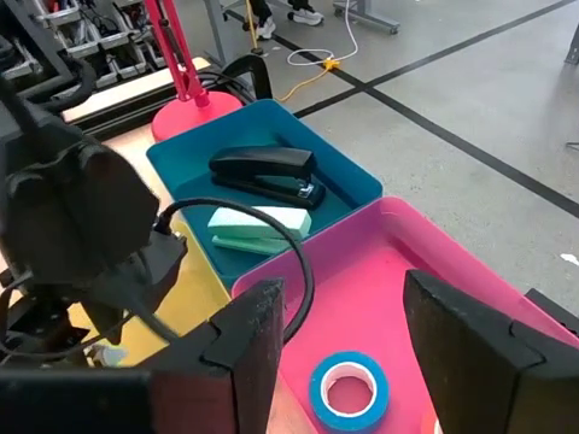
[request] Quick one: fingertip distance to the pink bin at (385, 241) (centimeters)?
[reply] About 31.6 centimeters.
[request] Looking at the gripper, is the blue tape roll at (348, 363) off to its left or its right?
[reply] Right.
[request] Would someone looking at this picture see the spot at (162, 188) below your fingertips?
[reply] No.
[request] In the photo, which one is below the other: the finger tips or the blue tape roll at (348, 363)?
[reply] The blue tape roll at (348, 363).
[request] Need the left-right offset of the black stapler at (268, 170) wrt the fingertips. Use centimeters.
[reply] Left by 5.5 centimeters.
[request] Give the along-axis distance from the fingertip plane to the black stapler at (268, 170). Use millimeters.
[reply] About 359 millimeters.
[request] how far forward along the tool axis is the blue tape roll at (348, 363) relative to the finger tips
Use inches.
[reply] About 6.2 inches.
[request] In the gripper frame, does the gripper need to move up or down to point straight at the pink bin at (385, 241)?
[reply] Down.
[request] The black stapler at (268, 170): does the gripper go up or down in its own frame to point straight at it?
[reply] Down.
